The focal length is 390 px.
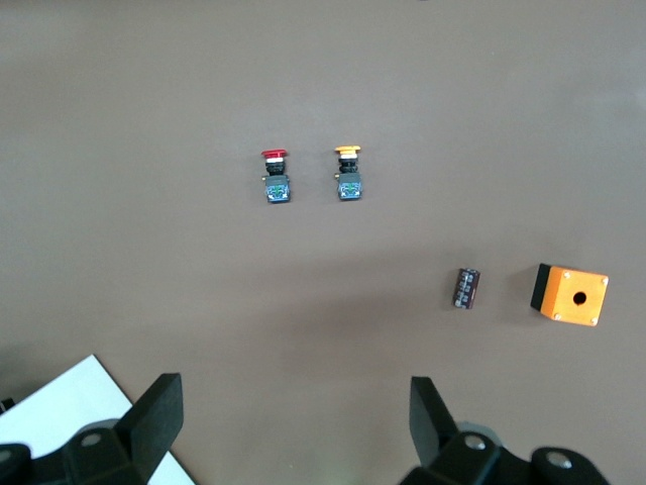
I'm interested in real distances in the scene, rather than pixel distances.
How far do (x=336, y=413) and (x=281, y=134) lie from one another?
1.570 feet

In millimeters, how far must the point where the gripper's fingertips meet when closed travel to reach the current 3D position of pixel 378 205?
488

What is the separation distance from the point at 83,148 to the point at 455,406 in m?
0.751

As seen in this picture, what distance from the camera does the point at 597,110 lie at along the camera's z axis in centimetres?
60.8

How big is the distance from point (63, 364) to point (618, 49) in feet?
3.387

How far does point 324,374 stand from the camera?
26.24 inches

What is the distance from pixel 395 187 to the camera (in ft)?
2.043

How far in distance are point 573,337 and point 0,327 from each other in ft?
3.187

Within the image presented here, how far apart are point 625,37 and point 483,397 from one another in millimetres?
615

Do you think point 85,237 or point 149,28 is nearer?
point 149,28

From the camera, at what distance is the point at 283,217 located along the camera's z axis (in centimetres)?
62.9

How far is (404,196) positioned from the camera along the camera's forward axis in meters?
0.625

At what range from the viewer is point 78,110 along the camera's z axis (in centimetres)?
60.3

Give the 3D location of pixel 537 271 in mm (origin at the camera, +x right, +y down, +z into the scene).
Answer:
(351, 45, 644)

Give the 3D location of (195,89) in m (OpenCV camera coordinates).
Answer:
(-0.201, -0.239, 0.600)

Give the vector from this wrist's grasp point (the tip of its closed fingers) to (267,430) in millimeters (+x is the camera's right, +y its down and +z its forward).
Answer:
(-90, 267, 517)

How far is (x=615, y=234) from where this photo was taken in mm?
636

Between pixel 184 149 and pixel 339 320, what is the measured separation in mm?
373

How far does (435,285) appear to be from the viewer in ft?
2.119

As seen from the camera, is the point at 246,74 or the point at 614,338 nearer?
the point at 246,74

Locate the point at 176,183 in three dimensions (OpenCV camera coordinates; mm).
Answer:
(-238, -96, 620)

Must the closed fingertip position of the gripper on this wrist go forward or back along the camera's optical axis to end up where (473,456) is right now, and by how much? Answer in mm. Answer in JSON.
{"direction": "back", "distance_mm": 65}

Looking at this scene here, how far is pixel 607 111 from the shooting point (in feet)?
1.993

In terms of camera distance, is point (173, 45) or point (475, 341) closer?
point (173, 45)

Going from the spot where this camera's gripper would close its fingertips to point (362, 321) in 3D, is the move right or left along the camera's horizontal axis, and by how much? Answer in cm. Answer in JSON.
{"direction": "right", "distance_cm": 7.3}
